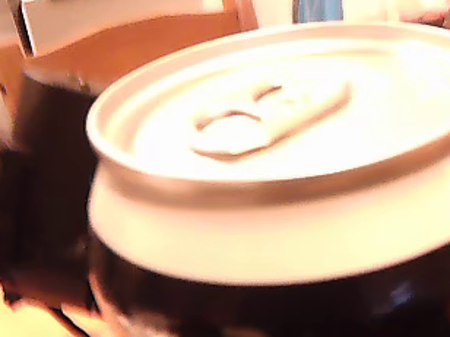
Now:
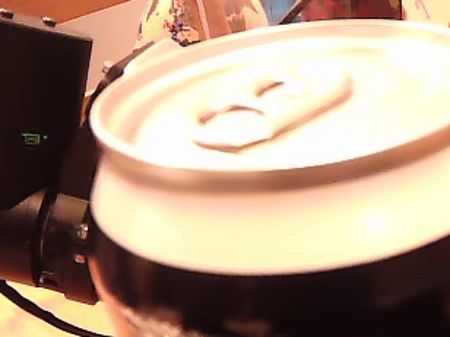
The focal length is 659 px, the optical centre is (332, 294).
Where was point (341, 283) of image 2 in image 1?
moved
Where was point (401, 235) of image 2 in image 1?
moved
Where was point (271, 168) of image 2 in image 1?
moved
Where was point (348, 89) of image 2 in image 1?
moved
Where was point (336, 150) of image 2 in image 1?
moved
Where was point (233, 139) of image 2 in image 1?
moved
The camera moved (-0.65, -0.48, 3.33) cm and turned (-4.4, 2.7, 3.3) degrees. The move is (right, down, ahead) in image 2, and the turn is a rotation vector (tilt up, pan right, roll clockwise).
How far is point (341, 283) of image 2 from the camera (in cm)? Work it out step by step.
Match in image 1: it moved, so can't triangulate
Depth ≈ 7.1 cm
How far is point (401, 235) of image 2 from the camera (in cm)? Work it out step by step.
Match in image 1: it moved, so can't triangulate
Depth ≈ 7.2 cm
